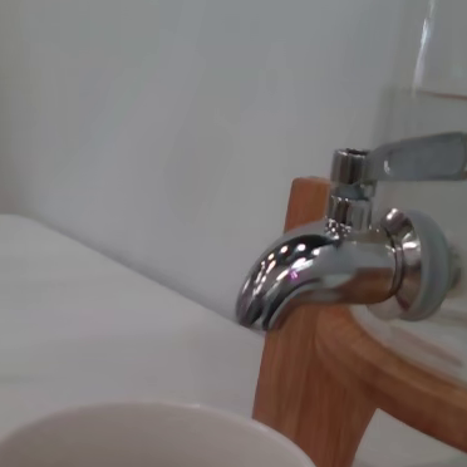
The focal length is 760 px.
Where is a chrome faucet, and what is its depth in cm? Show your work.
Position in the image: (392, 261)
Edges: (353, 150), (362, 303)
Size in pixels = sqrt((362 - 353)^2 + (303 - 150)^2) = 153 px
Physical size ≈ 4.4 cm
Distance = focal length * physical size / size in pixels = 760 * 4.4 / 153 = 21.9 cm
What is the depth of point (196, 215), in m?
0.579
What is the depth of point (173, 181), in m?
0.599
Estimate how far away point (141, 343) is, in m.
0.481
